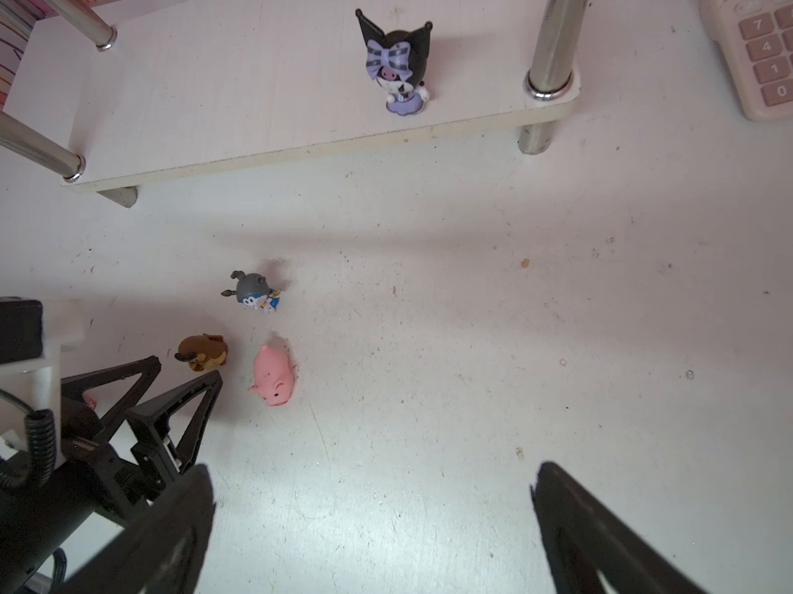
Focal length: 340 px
What's the remaining forward stroke to the grey figurine, in mm? No need to be exact. Spell it out.
two hundred ten millimetres

From the wrist camera view, how far is the pink pig from the fingertips, in mm? No need to be exact. Spell it out.
two hundred twenty-three millimetres

Left/right offset of the grey figurine with respect to the end effector, in mm? No need to be exact. Spell it out.
left: one hundred eight millimetres

